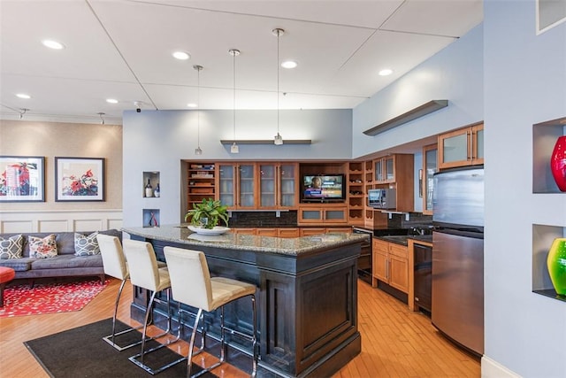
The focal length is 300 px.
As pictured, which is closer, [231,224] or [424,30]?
[424,30]

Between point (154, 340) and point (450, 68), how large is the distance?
4141 mm

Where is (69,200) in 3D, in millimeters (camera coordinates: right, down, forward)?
(-4364, 235, 6078)

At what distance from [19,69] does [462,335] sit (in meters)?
5.84

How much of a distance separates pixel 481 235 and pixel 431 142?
60.9 inches

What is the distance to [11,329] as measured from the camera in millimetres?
3344

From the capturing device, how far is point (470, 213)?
2.71 meters

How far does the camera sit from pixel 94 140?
20.3 ft

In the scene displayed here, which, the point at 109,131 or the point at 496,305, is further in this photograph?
the point at 109,131

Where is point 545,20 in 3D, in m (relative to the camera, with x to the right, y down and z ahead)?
(1.71, -1.09, 1.93)

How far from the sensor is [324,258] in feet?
8.02

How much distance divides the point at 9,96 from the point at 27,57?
1966 millimetres

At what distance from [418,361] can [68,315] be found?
4.06 meters

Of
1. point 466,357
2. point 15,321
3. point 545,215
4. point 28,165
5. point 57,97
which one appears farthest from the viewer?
point 28,165

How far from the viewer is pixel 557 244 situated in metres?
1.91

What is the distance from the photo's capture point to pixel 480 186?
261cm

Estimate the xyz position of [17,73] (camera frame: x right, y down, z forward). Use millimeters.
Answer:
(-3453, -1505, 3865)

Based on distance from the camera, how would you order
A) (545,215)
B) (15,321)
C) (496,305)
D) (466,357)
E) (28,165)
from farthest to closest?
(28,165)
(15,321)
(466,357)
(496,305)
(545,215)

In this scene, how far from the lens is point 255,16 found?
263cm

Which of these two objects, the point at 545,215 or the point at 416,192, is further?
the point at 416,192

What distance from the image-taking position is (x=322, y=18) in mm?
2668

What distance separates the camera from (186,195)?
5828 mm

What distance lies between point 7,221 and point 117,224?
1985 millimetres
